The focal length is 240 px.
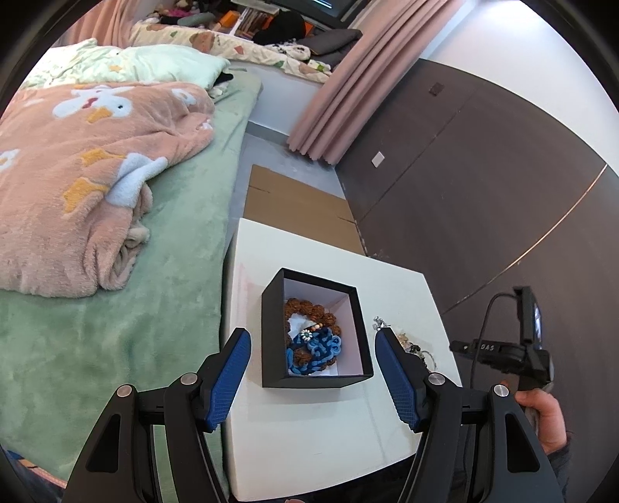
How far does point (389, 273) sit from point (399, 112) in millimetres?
1337

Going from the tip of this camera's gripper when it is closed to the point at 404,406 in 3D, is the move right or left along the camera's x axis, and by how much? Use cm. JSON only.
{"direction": "right", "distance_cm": 3.4}

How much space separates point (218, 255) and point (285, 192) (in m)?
1.06

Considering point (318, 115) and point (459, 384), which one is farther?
point (318, 115)

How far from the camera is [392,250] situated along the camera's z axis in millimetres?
1123

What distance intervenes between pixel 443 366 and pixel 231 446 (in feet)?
1.30

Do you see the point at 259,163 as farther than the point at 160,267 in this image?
Yes

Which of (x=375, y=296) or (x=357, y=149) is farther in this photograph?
(x=357, y=149)

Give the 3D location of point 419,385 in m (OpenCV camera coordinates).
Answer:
(0.038, 0.041, 0.071)

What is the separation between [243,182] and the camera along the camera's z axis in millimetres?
1143

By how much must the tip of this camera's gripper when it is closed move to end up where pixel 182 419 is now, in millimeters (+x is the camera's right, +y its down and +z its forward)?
(-39, 11, -77)

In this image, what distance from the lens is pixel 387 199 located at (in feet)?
4.00

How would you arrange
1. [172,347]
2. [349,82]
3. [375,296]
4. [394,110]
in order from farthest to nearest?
[394,110] → [349,82] → [375,296] → [172,347]

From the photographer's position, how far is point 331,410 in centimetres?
24.1

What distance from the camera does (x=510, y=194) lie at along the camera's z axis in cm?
61.5

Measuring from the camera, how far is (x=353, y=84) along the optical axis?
117.5 cm

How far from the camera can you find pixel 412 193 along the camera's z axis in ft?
3.51

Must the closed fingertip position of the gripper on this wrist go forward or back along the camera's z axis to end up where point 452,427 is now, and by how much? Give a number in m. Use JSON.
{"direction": "back", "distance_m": 0.081}

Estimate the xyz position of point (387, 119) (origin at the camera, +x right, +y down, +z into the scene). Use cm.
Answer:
(51.0, -101.2, 132.7)

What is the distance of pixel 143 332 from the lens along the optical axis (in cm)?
18.6

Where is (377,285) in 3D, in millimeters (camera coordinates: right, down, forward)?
(121, 30, 426)

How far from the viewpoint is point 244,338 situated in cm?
10.6

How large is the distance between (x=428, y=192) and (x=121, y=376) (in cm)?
118.7

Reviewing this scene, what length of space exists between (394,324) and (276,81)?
1.63 metres

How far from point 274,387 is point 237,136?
578 millimetres

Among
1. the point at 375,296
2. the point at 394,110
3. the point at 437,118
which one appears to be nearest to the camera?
the point at 375,296

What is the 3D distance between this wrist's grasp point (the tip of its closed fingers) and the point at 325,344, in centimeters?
14.1
